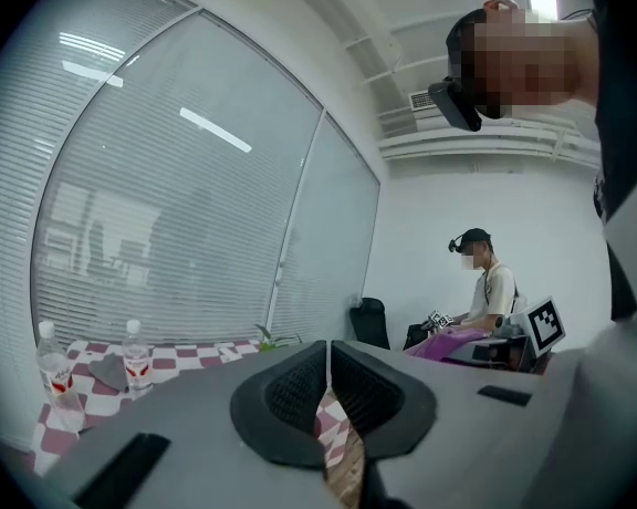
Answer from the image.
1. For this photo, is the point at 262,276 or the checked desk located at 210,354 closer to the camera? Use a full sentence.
Of the point at 262,276 and the checked desk located at 210,354, nearest the camera position is the checked desk located at 210,354.
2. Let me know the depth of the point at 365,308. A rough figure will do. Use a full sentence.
Relative to the camera, the point at 365,308 sits at a depth of 155 cm.
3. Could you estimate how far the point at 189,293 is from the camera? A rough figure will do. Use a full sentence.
Along the camera's viewing axis, the point at 189,293 is 60 cm out.
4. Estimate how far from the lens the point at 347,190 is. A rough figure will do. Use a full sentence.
In this image, the depth of the point at 347,190 is roughly 139 cm.
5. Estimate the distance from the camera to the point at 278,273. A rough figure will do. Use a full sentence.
Looking through the camera, the point at 278,273 is about 92 cm away.
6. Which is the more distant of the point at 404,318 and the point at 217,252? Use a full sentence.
Between the point at 217,252 and the point at 404,318, the one that lies farther from the camera is the point at 404,318.
